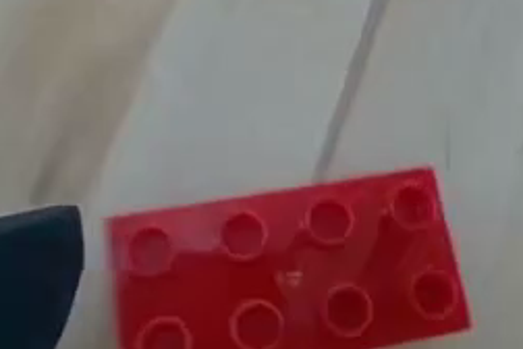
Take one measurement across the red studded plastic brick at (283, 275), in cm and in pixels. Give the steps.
Real size ≈ 6.1 cm
Edge pixels: (118, 308), (449, 243)
Apparent size = √((449 − 118)² + (308 − 243)²) = 337 px
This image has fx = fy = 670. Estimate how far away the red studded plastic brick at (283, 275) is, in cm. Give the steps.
Depth = focal length × real size / apparent size = 670 × 6.1 / 337 = 12.1 cm
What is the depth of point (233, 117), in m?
0.148
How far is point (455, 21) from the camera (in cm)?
16.1
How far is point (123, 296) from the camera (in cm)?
11.9
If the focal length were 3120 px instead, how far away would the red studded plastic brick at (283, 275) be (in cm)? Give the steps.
Depth = focal length × real size / apparent size = 3120 × 6.1 / 337 = 56.5 cm
